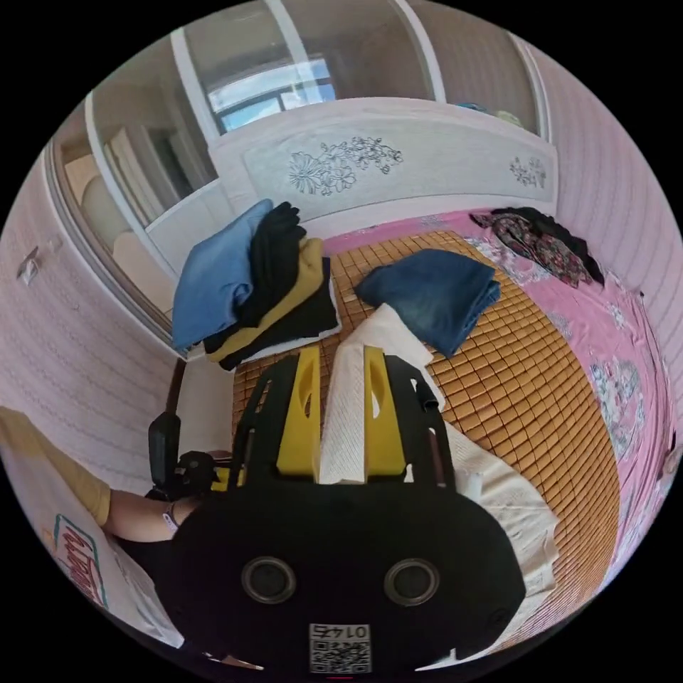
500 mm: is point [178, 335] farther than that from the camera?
no
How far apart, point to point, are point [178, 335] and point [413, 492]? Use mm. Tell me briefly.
Roughly 401 mm.
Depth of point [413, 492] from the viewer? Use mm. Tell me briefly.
The depth is 46 mm.
